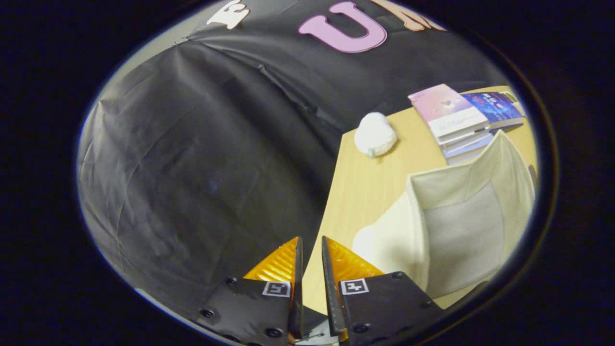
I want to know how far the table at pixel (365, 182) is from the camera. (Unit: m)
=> The camera is 0.503 metres from the table at pixel (365, 182).
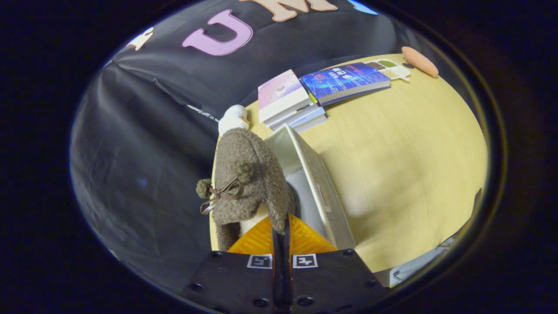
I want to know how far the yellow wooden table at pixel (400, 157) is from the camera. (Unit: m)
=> The camera is 0.242 metres from the yellow wooden table at pixel (400, 157).
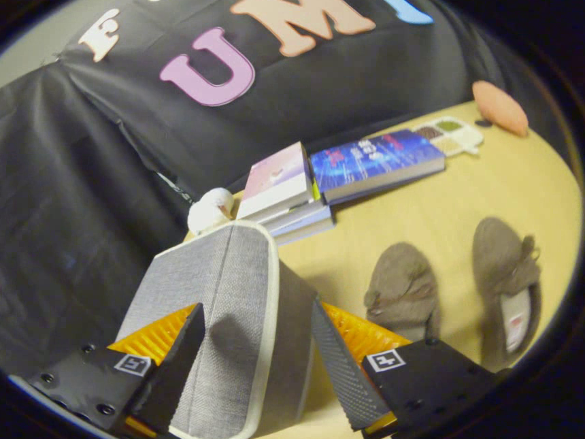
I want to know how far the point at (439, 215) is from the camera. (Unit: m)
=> The camera is 0.315 metres from the point at (439, 215).
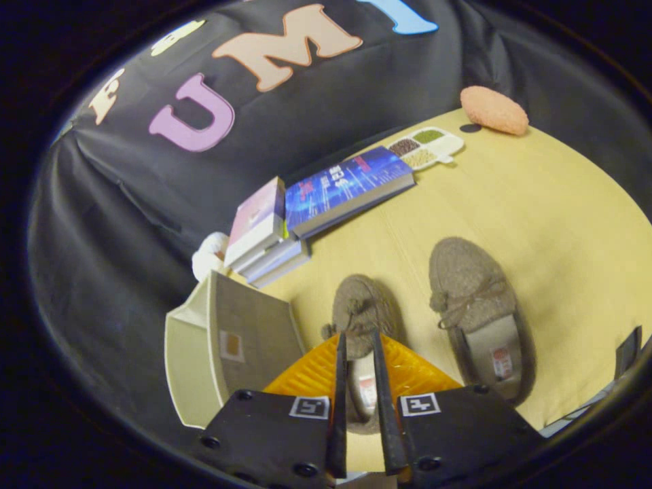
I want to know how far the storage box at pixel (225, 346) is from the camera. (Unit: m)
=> The camera is 0.212 metres from the storage box at pixel (225, 346).
